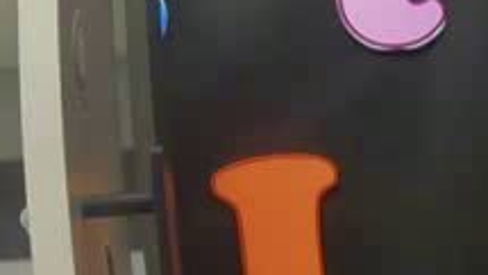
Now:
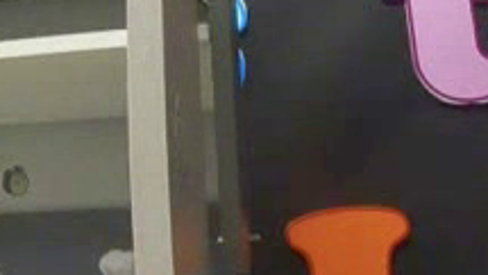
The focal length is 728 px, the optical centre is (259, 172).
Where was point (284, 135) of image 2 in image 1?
[207, 82]
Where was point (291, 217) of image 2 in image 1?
[217, 166]
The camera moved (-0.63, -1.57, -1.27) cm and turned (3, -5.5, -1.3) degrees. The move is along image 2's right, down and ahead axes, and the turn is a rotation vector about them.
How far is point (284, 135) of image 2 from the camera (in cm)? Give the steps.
In image 1: (207, 82)
Lens distortion: too large to triangulate
Depth ≈ 63.2 cm
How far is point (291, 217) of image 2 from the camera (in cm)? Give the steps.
In image 1: (217, 166)
Lens distortion: too large to triangulate
Depth ≈ 62.8 cm
